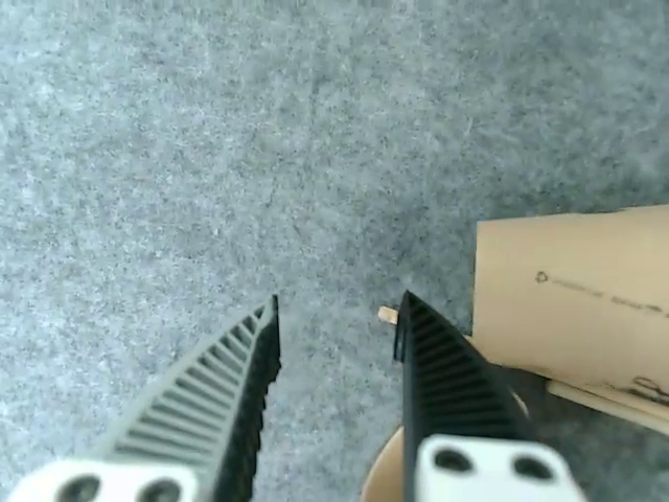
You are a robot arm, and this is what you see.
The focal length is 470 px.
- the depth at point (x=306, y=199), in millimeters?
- 197 mm
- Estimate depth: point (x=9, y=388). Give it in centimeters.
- 20.6 cm
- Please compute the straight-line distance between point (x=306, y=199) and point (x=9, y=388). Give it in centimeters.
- 15.4 cm
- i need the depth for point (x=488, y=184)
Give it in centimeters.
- 19.4 cm
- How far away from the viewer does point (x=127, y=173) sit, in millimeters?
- 201 mm
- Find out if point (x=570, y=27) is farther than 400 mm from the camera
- No
